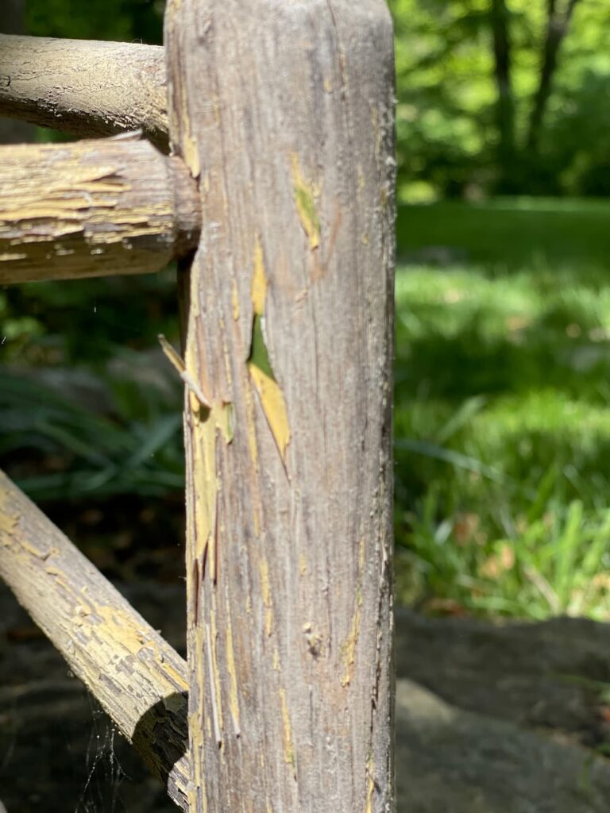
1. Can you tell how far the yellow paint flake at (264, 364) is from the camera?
I'd estimate 64.3 centimetres.
